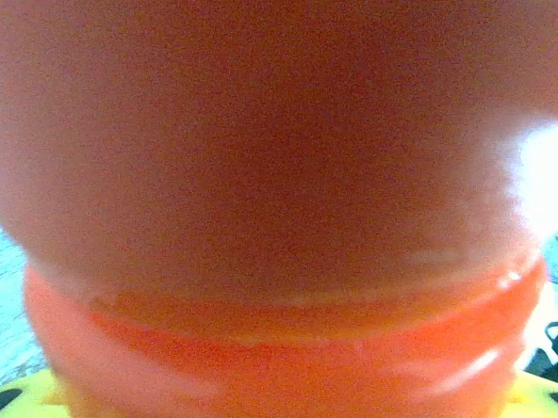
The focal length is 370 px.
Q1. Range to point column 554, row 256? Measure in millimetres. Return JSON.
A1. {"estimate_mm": 671}

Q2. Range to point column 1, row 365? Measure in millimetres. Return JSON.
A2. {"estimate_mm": 322}

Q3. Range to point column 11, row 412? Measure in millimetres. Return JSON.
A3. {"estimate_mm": 57}

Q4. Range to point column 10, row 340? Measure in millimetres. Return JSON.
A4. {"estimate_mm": 343}

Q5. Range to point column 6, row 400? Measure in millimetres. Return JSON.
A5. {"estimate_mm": 59}

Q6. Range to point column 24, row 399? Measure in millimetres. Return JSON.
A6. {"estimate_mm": 60}

